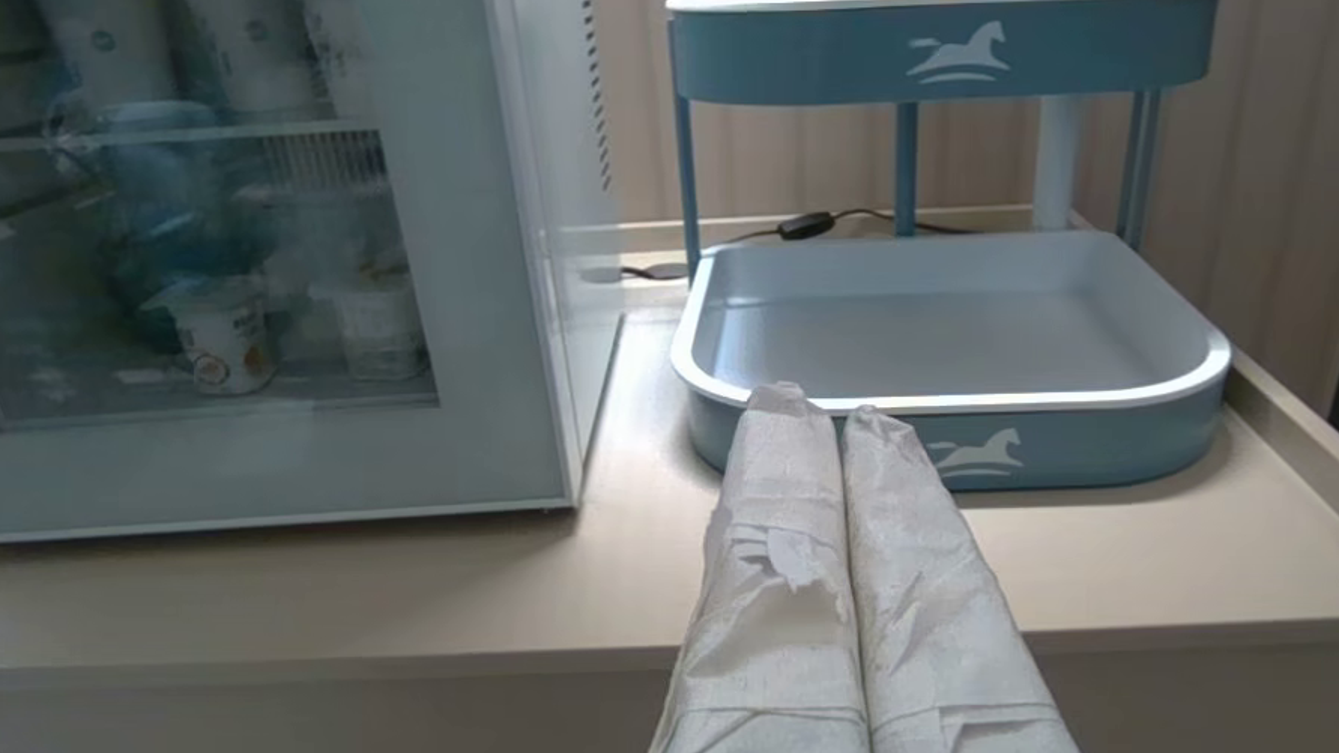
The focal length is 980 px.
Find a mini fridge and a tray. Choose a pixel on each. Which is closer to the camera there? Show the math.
Mini fridge: pixel (102, 378), depth ≈ 52.8 cm
Tray: pixel (1018, 340), depth ≈ 75.0 cm
Comparison: 52.8 < 75.0
Closer: mini fridge
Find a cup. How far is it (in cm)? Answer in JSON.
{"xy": [122, 29], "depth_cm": 58.1}
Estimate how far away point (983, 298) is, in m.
0.826
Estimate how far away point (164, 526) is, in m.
0.541
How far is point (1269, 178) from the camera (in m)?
1.018
